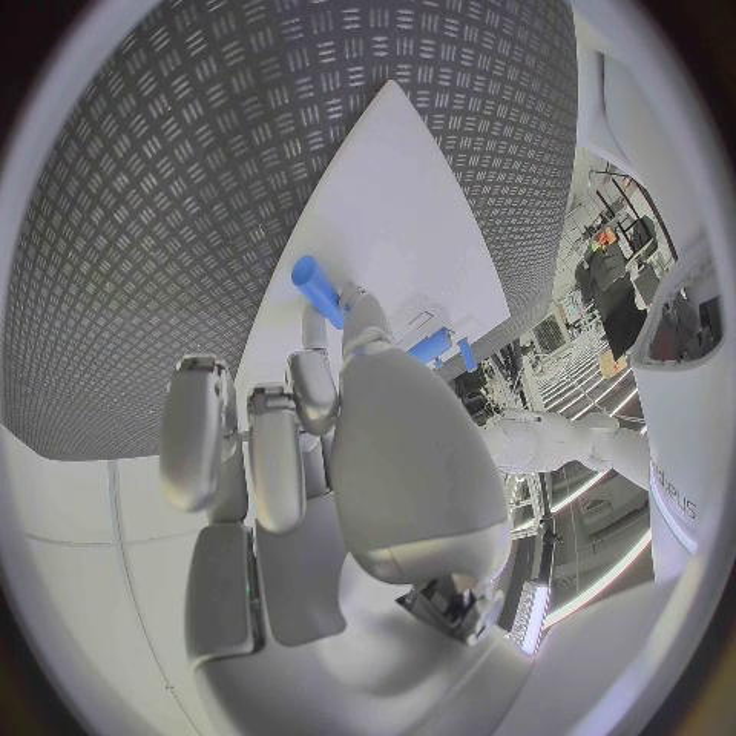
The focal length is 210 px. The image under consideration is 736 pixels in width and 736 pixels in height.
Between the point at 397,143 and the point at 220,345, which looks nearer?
the point at 397,143

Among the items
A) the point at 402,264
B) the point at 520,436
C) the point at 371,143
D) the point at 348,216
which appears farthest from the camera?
the point at 520,436

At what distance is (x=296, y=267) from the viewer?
0.328 feet

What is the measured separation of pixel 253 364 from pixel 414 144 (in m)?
0.17

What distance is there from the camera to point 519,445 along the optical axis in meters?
0.32

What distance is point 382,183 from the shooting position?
0.262 feet

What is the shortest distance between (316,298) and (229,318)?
0.06 meters

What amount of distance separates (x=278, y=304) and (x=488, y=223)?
0.500 feet

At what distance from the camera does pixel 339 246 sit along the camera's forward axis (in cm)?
10.2

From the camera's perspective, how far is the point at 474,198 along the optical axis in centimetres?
9.9

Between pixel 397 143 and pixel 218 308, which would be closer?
pixel 397 143

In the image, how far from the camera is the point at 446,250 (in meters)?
0.13

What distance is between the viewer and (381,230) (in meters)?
0.10

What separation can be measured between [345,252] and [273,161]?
0.181 feet

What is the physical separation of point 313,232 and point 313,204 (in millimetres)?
13

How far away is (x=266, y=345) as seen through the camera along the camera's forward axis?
14.8 cm

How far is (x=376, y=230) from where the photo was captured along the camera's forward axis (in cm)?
10.1

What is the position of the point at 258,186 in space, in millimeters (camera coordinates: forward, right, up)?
(64, -41, 58)

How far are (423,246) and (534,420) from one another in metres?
0.42

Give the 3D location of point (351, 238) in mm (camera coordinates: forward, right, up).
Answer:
(101, -5, 55)

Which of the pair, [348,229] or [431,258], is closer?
[348,229]

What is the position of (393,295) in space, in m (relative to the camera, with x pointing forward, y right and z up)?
(0.154, 0.025, 0.044)

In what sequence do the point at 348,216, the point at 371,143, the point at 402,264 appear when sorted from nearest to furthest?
the point at 371,143 → the point at 348,216 → the point at 402,264
